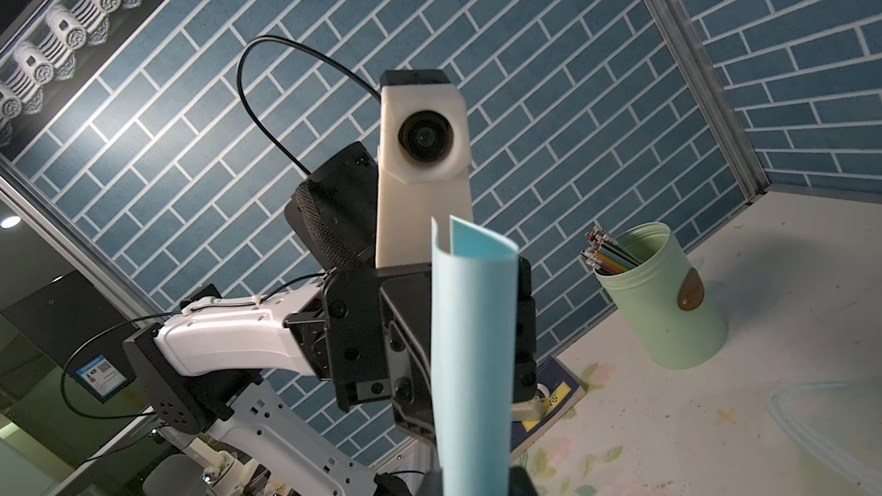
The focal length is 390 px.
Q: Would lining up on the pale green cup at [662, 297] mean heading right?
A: Yes.
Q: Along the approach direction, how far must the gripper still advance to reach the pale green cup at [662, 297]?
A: About 13.6 inches along the axis.
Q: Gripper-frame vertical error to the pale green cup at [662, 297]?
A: Go 6.3 inches down.
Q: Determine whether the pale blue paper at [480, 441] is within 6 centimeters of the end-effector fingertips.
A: Yes.
